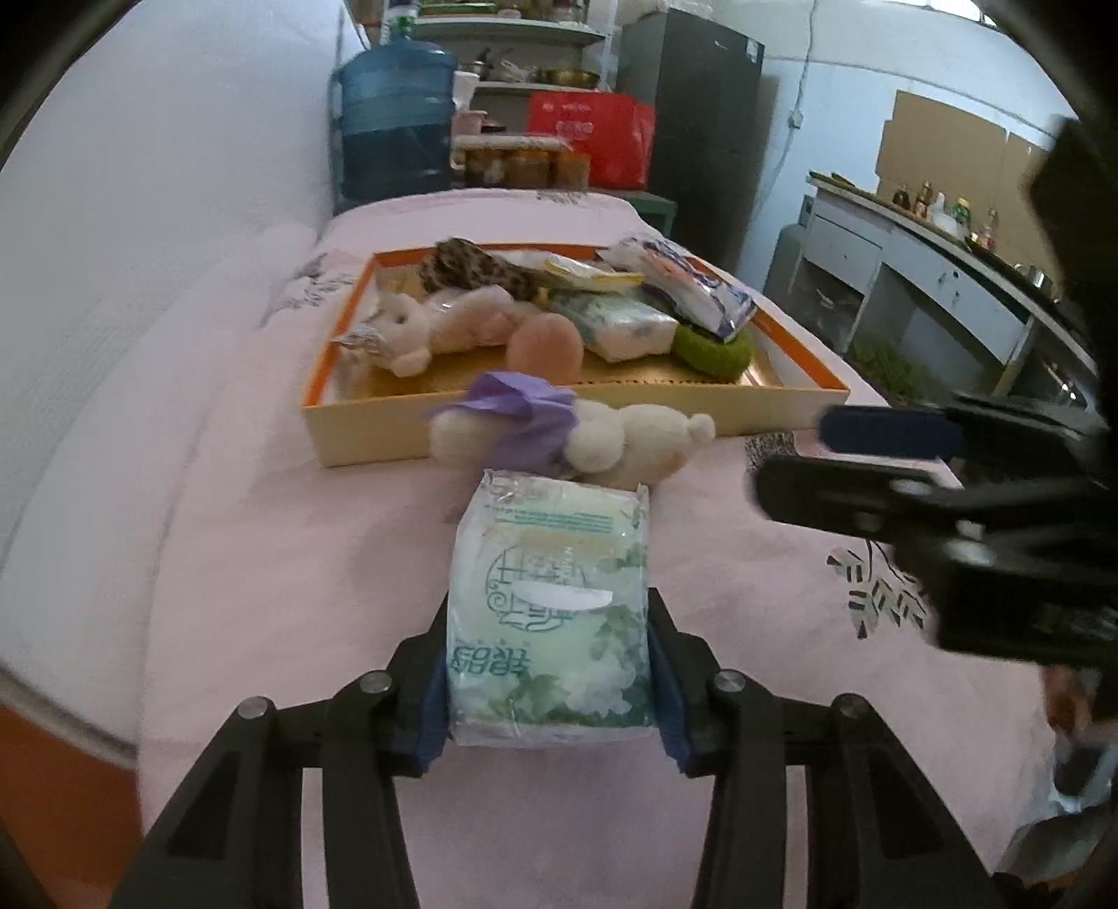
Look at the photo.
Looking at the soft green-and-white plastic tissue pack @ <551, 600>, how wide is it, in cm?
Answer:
4.9 cm
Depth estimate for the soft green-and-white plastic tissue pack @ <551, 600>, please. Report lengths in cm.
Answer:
10.1 cm
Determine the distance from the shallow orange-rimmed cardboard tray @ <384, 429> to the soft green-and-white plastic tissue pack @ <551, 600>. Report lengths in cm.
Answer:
11.2 cm
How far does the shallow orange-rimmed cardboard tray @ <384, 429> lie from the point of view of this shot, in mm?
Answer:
170 mm
